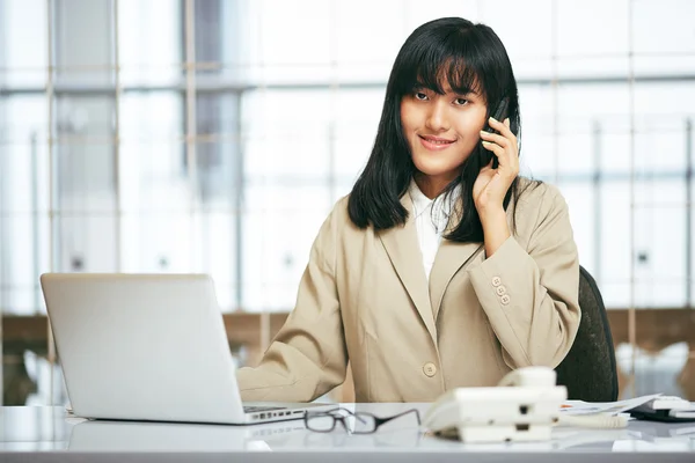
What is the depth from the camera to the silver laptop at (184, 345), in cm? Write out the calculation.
Edges: (69, 402), (315, 406)
Real size across the line of sight ≈ 28.5 cm
Apparent size = √((315 − 69)² + (406 − 402)²) = 246 px
Focal length ≈ 1760 px
Depth = focal length × real size ÷ apparent size = 1760 × 28.5 ÷ 246 = 203.9 cm
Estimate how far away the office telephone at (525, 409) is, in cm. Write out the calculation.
Edges: (437, 436), (621, 414)
Real size across the line of sight ≈ 19.9 cm
Apparent size = √((621 − 437)² + (436 − 414)²) = 185 px
Depth = focal length × real size ÷ apparent size = 1760 × 19.9 ÷ 185 = 189.3 cm
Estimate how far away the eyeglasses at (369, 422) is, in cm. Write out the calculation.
Edges: (303, 419), (421, 422)
Real size across the line of sight ≈ 13.7 cm
Apparent size = √((421 − 303)² + (422 − 419)²) = 118 px
Depth = focal length × real size ÷ apparent size = 1760 × 13.7 ÷ 118 = 204.3 cm
